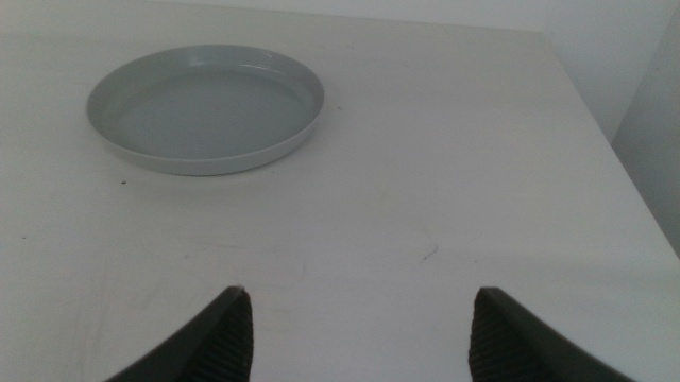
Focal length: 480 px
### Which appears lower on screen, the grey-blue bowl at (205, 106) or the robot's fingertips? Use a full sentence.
The robot's fingertips are lower in the image.

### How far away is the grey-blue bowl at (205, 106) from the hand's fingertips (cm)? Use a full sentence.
The Euclidean distance from the gripper fingertips to the grey-blue bowl at (205, 106) is 33.4cm.

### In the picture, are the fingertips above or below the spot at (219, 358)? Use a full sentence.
In the picture, the fingertips are above the spot at (219, 358).

